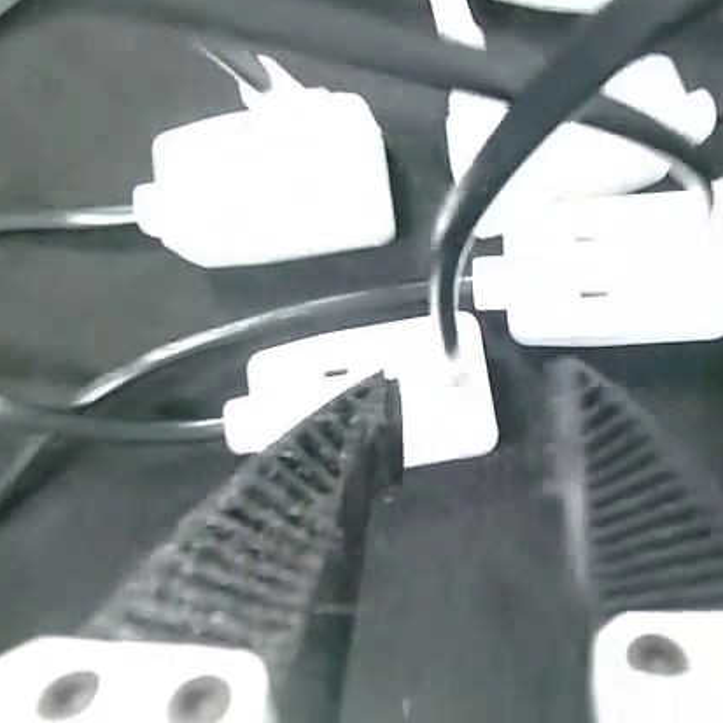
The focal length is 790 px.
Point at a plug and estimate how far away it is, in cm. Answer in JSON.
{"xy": [617, 268], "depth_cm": 15.6}
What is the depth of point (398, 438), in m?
0.12
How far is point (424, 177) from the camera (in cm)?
18.5
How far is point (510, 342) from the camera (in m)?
0.18
